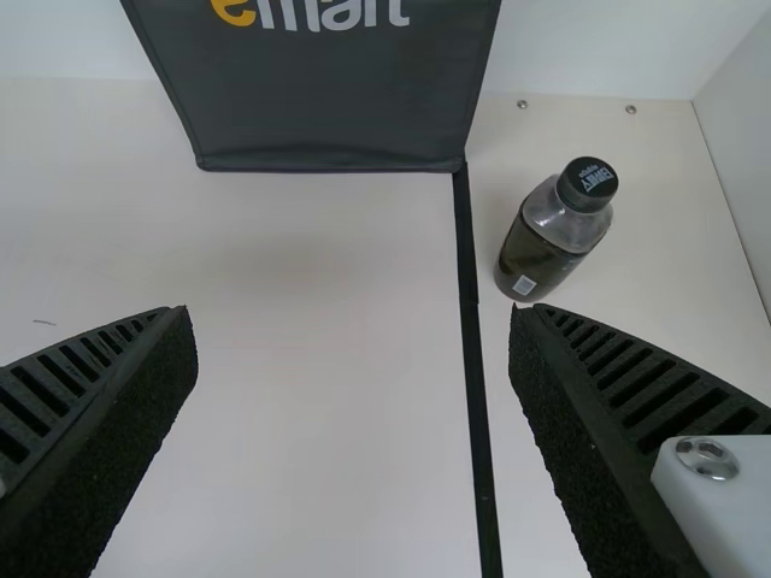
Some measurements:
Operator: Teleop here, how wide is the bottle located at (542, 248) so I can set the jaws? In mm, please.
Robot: I'd estimate 65 millimeters.
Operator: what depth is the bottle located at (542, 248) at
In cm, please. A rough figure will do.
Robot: It's roughly 38 centimeters from the lens.
